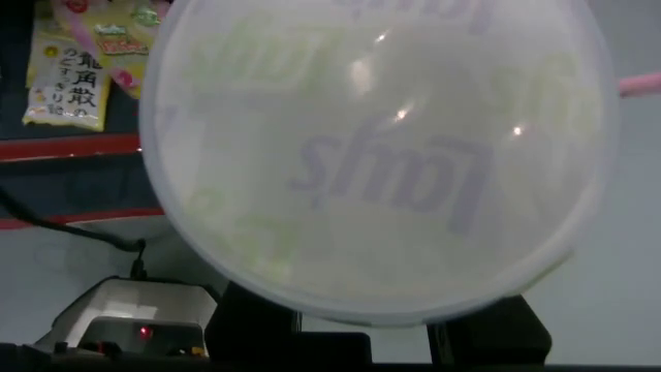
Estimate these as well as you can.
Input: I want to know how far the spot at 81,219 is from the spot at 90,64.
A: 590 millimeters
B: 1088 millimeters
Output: A
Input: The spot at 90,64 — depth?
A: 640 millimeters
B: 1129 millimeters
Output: A
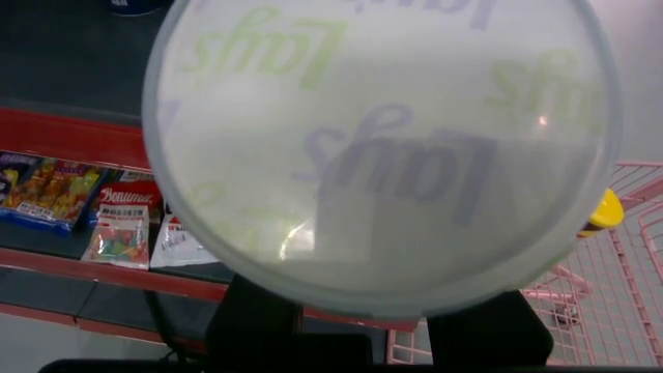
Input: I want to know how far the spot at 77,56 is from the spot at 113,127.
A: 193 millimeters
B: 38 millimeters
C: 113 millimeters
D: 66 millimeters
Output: C
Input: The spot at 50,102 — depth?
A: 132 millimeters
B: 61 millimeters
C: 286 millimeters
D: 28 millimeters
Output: C
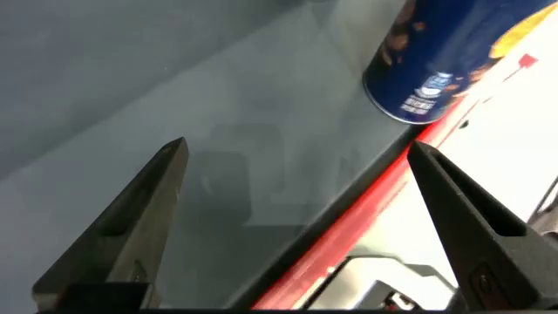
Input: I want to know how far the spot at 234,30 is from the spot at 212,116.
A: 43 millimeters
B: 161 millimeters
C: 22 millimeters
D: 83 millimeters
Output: D
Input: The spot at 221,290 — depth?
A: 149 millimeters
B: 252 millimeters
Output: A
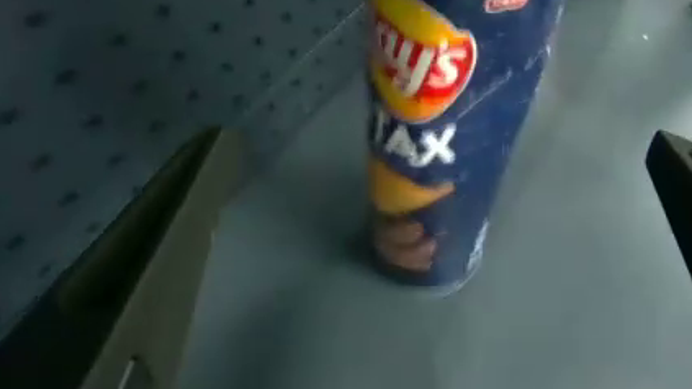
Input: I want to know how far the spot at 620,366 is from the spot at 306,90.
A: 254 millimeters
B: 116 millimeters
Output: A
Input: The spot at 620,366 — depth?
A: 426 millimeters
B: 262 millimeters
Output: B
